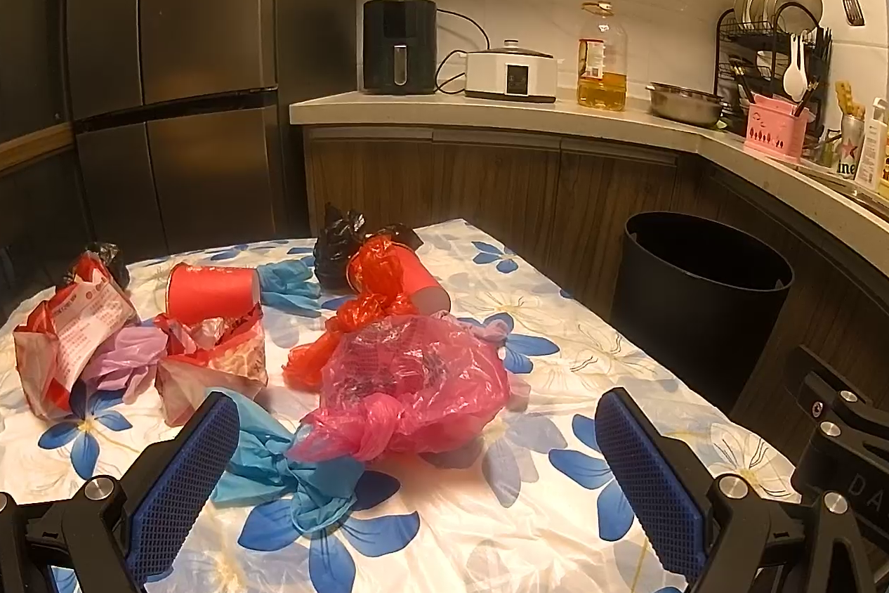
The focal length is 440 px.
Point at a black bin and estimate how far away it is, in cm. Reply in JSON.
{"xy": [699, 297], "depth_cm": 35.6}
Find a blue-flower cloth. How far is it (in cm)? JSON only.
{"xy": [489, 583], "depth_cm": 19.5}
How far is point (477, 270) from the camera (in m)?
0.553
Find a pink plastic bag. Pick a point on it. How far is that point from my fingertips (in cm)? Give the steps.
Where the fingertips would meet: pixel (413, 390), depth ≈ 13.1 cm
Pink plastic bag: pixel (407, 383), depth ≈ 24.7 cm
Forward = object depth - fingertip depth = 24.7 - 13.1 = 11.6 cm
Right of the fingertips ≈ -0.4 cm
Down from the fingertips ≈ 2.6 cm
Distance = √(forward² + right² + down²) = √(11.6² + (-0.4)² + 2.6²) = 11.9 cm
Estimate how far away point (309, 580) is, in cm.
18.8
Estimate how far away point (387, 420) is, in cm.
22.4
